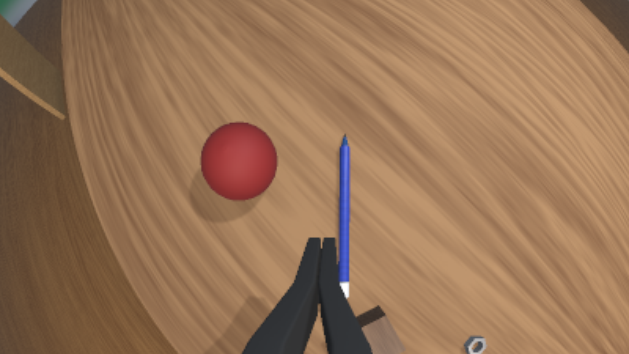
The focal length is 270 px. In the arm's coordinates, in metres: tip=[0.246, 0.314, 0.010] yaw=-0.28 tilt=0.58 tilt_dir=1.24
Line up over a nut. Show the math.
Nut: pixel (478, 348)
Spot straight below the gripper: (327, 250)
Offset right in the image ≈ 0.122 m
Offset up in the image ≈ -0.095 m
Image right, in the arm's axes = (cos(yaw), sin(yaw)) = (cos(-0.28), sin(-0.28)) = (0.961, -0.276)
Image up, in the arm's axes = (-sin(yaw), cos(yaw)) = (0.276, 0.961)
Move = offset right × image right + offset up × image up = 0.122 × (0.961, -0.276) + (-0.095) × (0.276, 0.961) = (0.091, -0.125) m
Target = tip + move = (0.246, 0.314) + (0.091, -0.125) = (0.337, 0.189) m
Distance to move = √(0.091² + (-0.125)²) = 0.155 m
Lined up to begin with (within 0.02 m)? 0.155 ≥ 0.02, so no
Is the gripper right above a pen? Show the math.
Pen: pixel (343, 217)
Spot straight below the gripper: (327, 250)
Offset right in the image ≈ 0.012 m
Offset up in the image ≈ 0.024 m
Image right, in the arm's axes = (cos(yaw), sin(yaw)) = (cos(-0.28), sin(-0.28)) = (0.961, -0.276)
Image up, in the arm's axes = (-sin(yaw), cos(yaw)) = (0.276, 0.961)
Move = offset right × image right + offset up × image up = 0.012 × (0.961, -0.276) + 0.024 × (0.276, 0.961) = (0.018, 0.020) m
Target = tip + move = (0.246, 0.314) + (0.018, 0.020) = (0.264, 0.334) m
Distance to move = √(0.018² + 0.020²) = 0.027 m
Lined up (within 0.02 m)? 0.027 ≥ 0.02, so no
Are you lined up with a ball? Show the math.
Ball: pixel (238, 161)
Spot straight below the gripper: (327, 250)
Offset right in the image ≈ -0.054 m
Offset up in the image ≈ 0.053 m
Image right, in the arm's axes = (cos(yaw), sin(yaw)) = (cos(-0.28), sin(-0.28)) = (0.961, -0.276)
Image up, in the arm's axes = (-sin(yaw), cos(yaw)) = (0.276, 0.961)
Move = offset right × image right + offset up × image up = -0.054 × (0.961, -0.276) + 0.053 × (0.276, 0.961) = (-0.037, 0.066) m
Target = tip + move = (0.246, 0.314) + (-0.037, 0.066) = (0.209, 0.380) m
Distance to move = √((-0.037)² + 0.066²) = 0.076 m
Lined up (within 0.02 m)? 0.076 ≥ 0.02, so no
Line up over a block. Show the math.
Block: pixel (379, 334)
Spot straight below the gripper: (327, 250)
Offset right in the image ≈ 0.034 m
Offset up in the image ≈ -0.058 m
Image right, in the arm's axes = (cos(yaw), sin(yaw)) = (cos(-0.28), sin(-0.28)) = (0.961, -0.276)
Image up, in the arm's axes = (-sin(yaw), cos(yaw)) = (0.276, 0.961)
Move = offset right × image right + offset up × image up = 0.034 × (0.961, -0.276) + (-0.058) × (0.276, 0.961) = (0.017, -0.065) m
Target = tip + move = (0.246, 0.314) + (0.017, -0.065) = (0.263, 0.249) m
Distance to move = √(0.017² + (-0.065)²) = 0.067 m
Lined up to begin with (within 0.02 m)? 0.067 ≥ 0.02, so no
